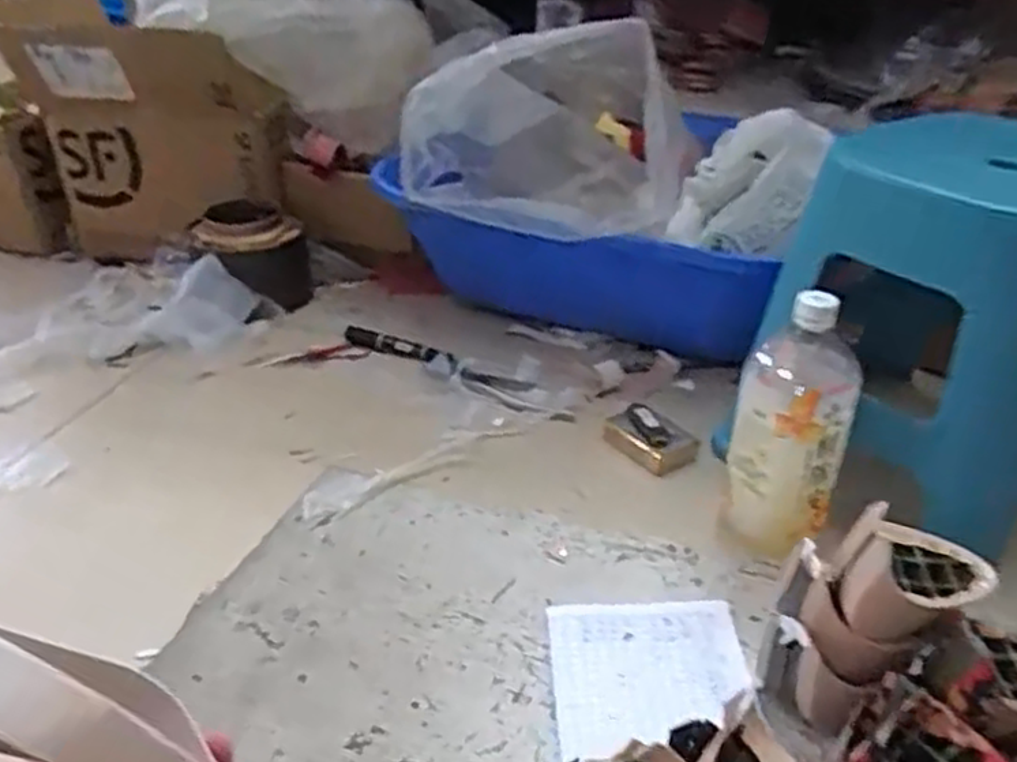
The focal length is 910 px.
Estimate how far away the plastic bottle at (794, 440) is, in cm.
76.7
